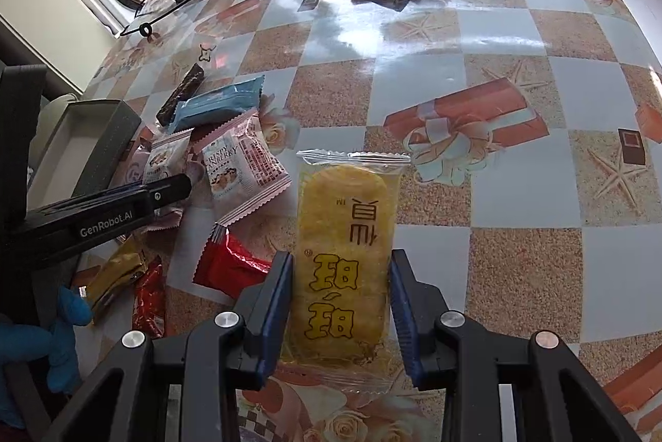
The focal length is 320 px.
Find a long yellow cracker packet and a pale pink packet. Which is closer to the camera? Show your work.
Long yellow cracker packet: pixel (347, 198), depth ≈ 10.7 cm
Pale pink packet: pixel (247, 177), depth ≈ 19.2 cm
Compare the depths: 10.7 < 19.2
Closer to the camera: long yellow cracker packet
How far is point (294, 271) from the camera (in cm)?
10.4
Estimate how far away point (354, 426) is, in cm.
12.4
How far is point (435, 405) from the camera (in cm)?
12.0
